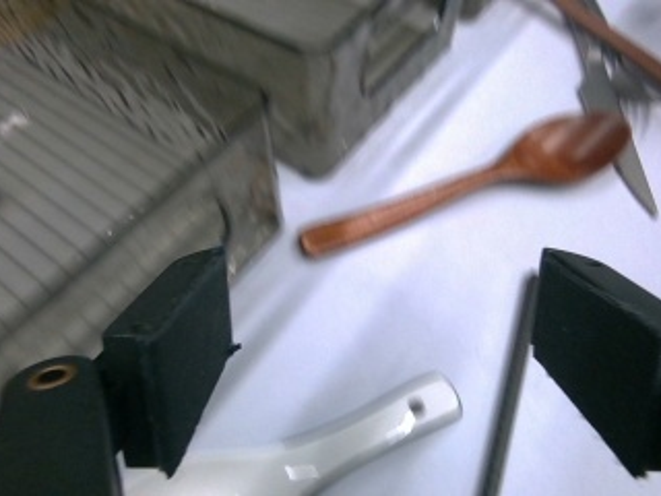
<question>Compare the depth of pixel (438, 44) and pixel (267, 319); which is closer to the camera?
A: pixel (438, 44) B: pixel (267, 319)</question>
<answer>B</answer>
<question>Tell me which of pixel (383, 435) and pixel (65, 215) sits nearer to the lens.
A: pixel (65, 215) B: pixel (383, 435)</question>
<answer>B</answer>
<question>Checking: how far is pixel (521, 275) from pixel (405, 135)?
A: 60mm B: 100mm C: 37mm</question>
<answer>B</answer>
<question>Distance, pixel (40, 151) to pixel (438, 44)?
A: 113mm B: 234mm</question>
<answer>B</answer>
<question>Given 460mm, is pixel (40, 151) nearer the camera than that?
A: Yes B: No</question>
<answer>A</answer>
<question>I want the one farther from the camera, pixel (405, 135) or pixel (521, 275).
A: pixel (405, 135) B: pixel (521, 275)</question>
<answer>A</answer>
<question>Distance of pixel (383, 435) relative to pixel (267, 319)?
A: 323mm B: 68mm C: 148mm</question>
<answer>B</answer>
